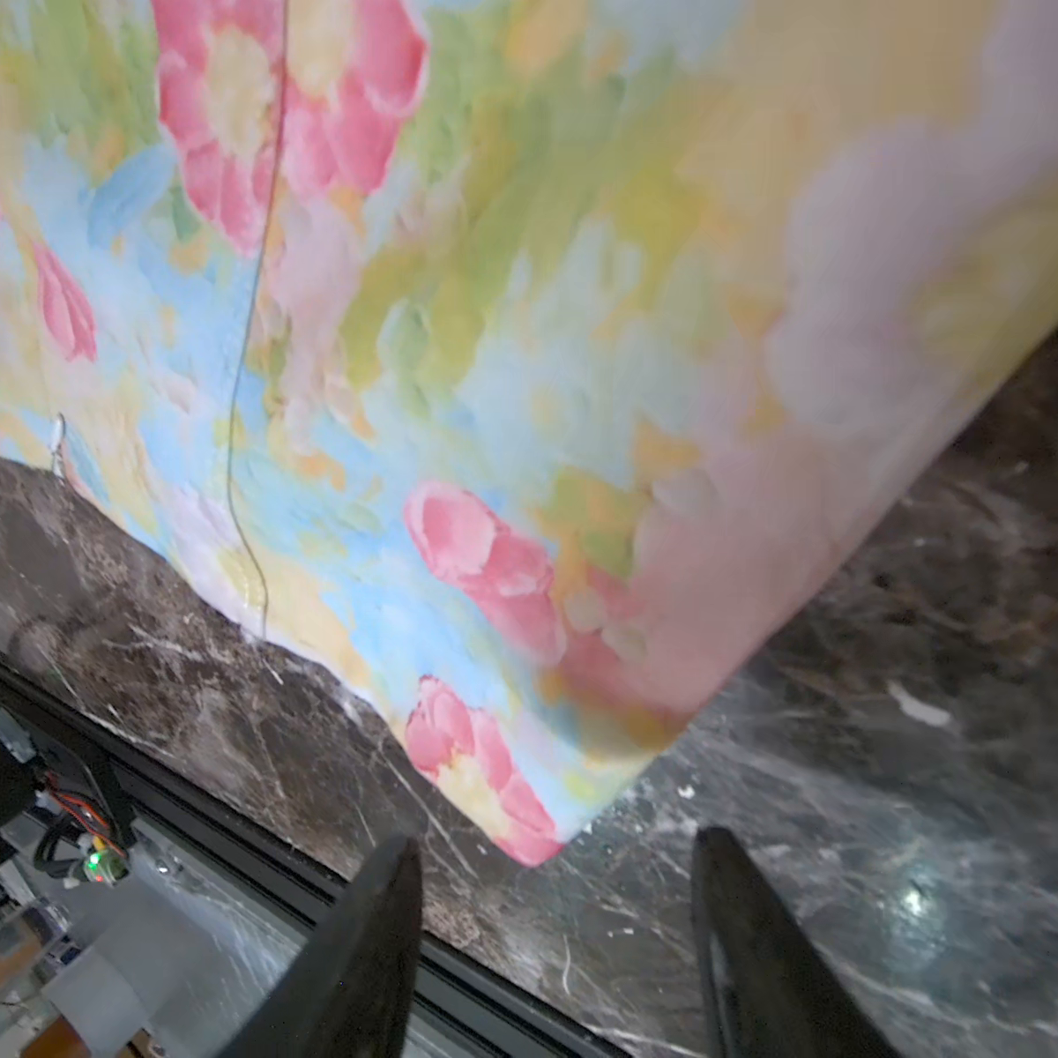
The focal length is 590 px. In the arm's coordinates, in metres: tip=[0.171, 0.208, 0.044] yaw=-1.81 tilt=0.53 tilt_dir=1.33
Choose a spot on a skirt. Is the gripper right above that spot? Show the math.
Skirt: pixel (537, 825)
Where the gripper would land: (601, 782)
Offset right in the picture ≈ -0.015 m
Offset up in the picture ≈ -0.020 m
Picture right, in the arm's axes = (cos(yaw), sin(yaw)) = (cos(-1.81), sin(-1.81)) = (-0.237, -0.972)
Picture up, in the arm's axes = (-sin(yaw), cos(yaw)) = (0.972, -0.237)
Move = offset right * picture right + offset up * picture up = -0.015 * (-0.237, -0.972) + (-0.020) * (0.972, -0.237) = (-0.016, 0.019) m
Goal = tip + move = (0.171, 0.208) + (-0.016, 0.019) = (0.155, 0.227) m
Distance to move = sqrt((-0.016)^2 + 0.019^2) = 0.025 m
Lined up (within 0.02 m)? 0.025 >= 0.02, so no
